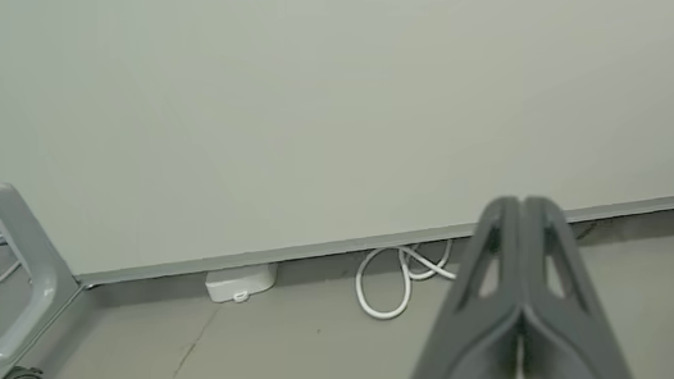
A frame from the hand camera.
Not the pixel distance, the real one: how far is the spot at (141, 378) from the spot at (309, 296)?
230 millimeters
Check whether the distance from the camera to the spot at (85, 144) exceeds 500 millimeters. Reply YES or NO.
YES
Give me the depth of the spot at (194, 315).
998 millimeters
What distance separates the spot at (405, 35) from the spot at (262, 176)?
275 millimeters
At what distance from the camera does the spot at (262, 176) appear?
868 millimeters
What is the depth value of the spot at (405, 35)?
715 millimeters
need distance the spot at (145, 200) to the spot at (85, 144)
99 millimeters
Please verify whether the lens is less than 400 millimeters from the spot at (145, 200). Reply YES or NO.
NO
